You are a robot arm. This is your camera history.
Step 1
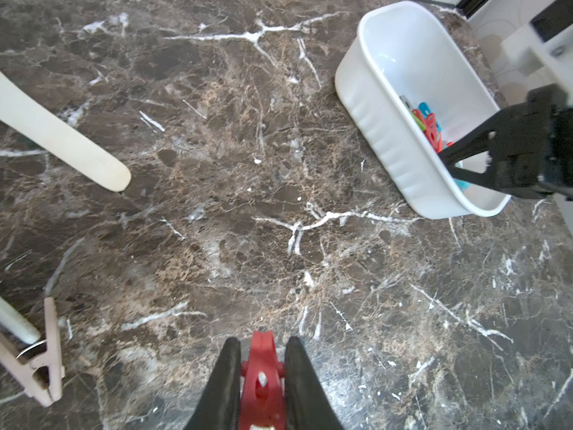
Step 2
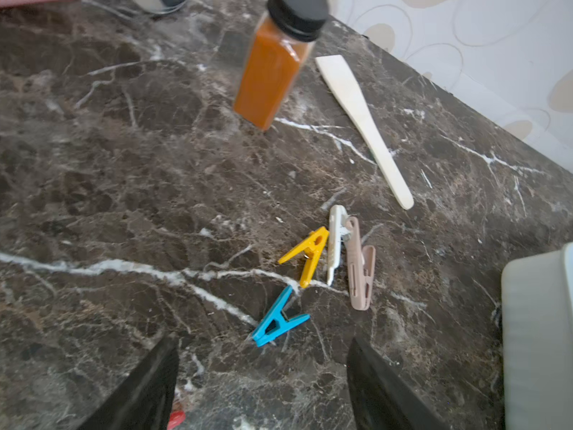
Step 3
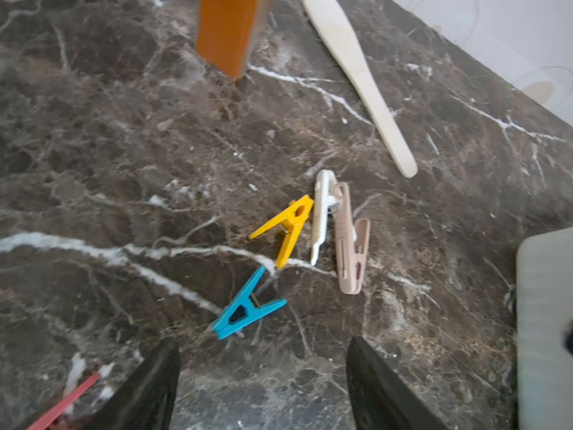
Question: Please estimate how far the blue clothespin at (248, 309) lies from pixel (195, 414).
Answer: Approx. 61 millimeters

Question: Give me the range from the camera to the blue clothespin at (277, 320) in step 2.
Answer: Approx. 190 millimeters

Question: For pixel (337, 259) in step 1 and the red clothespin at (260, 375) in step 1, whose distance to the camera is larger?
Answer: Pixel (337, 259) in step 1

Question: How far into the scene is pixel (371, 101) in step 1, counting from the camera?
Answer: Approx. 280 millimeters

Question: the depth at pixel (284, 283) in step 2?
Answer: Approx. 212 millimeters

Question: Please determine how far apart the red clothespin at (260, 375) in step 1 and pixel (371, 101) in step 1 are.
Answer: Approx. 279 millimeters

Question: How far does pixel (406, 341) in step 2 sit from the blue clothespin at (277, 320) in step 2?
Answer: Approx. 142 millimeters

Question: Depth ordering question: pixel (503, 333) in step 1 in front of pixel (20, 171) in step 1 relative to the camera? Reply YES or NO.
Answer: NO

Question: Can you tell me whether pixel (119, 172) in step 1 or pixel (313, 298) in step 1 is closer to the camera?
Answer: Pixel (119, 172) in step 1

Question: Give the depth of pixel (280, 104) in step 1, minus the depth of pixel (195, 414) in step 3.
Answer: 142 millimeters

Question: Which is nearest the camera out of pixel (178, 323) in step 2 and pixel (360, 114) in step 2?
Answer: Pixel (178, 323) in step 2

